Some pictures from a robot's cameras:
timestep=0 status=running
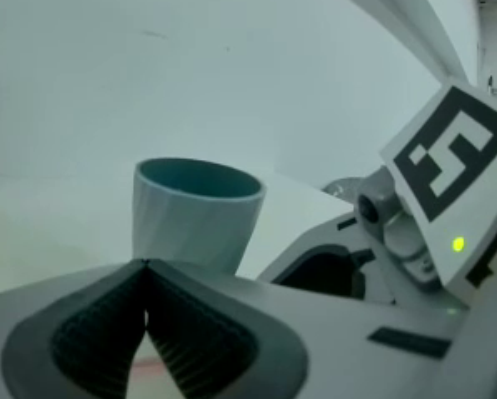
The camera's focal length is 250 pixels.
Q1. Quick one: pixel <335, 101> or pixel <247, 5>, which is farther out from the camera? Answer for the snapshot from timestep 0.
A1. Pixel <335, 101>

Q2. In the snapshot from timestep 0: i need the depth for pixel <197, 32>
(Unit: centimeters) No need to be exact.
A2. 42 centimetres

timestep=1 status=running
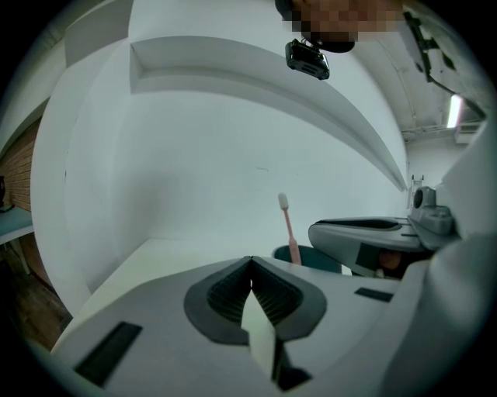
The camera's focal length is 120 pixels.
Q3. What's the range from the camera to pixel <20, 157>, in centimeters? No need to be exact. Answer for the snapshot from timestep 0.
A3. 30 centimetres

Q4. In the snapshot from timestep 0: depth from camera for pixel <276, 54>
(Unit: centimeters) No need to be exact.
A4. 57 centimetres

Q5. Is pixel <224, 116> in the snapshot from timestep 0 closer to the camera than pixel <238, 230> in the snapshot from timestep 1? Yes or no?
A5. No

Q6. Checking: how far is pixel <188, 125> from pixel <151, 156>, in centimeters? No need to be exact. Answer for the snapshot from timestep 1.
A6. 16 centimetres

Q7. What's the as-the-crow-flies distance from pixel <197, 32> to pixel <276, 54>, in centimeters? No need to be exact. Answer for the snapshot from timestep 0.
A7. 23 centimetres

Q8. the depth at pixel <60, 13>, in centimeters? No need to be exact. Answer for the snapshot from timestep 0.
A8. 25 centimetres

